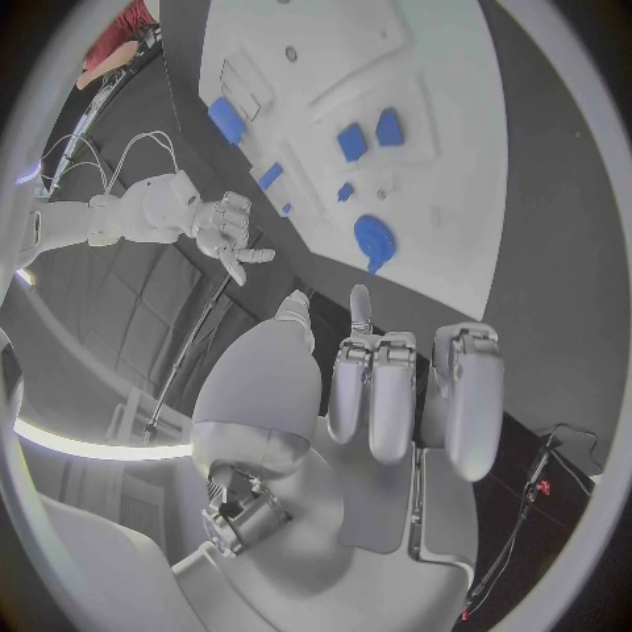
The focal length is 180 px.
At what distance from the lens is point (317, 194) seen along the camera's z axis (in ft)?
0.801

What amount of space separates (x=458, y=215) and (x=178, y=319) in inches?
51.27

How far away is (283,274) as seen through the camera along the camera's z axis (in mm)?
1290

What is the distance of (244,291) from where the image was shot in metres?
1.126

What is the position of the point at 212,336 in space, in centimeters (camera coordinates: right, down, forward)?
(-70.7, 9.8, 106.4)

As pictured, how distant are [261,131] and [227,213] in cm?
12.3

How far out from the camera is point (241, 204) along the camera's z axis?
0.890 feet

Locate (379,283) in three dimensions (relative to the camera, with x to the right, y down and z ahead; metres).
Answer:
(0.113, -0.051, 0.322)

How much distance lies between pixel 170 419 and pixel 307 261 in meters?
2.115

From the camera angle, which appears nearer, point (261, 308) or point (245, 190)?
point (245, 190)

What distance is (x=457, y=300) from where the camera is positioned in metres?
0.187

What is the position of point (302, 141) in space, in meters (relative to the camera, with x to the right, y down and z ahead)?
(-0.021, -0.169, 0.175)

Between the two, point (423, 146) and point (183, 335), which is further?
point (183, 335)

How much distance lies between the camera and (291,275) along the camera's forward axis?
1.317 metres

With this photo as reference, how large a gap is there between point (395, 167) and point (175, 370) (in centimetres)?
92.5

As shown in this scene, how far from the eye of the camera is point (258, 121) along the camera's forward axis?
0.187m

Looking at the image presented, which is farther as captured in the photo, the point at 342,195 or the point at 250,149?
the point at 250,149

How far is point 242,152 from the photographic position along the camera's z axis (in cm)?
29.2

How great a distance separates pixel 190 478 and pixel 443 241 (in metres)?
1.760

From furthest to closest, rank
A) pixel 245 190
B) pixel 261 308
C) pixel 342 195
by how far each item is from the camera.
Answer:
1. pixel 261 308
2. pixel 245 190
3. pixel 342 195

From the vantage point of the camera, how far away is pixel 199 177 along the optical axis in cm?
77.4

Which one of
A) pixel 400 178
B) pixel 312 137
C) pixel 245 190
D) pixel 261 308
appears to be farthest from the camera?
pixel 261 308

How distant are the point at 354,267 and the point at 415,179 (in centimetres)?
23.5
